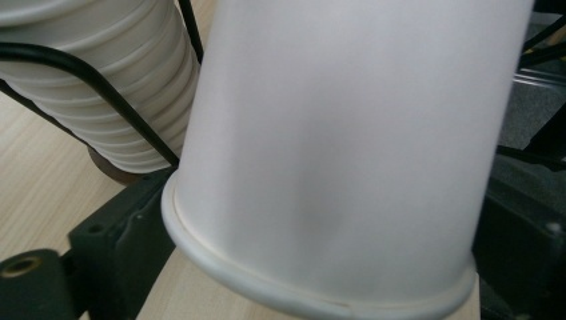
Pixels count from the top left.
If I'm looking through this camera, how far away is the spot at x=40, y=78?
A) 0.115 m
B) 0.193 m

A) 0.115 m

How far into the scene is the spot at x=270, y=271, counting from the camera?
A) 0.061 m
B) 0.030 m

A) 0.061 m

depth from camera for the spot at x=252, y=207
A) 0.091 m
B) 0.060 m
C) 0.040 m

B) 0.060 m

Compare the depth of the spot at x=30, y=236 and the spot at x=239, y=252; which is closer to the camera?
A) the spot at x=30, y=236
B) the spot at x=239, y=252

B) the spot at x=239, y=252

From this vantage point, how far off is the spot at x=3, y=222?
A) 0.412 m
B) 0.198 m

B) 0.198 m

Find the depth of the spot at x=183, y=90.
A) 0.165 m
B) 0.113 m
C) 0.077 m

A) 0.165 m

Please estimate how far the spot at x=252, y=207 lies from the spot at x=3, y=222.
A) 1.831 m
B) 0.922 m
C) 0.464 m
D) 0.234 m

D) 0.234 m

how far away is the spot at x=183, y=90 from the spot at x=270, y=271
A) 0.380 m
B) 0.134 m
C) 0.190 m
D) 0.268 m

B) 0.134 m

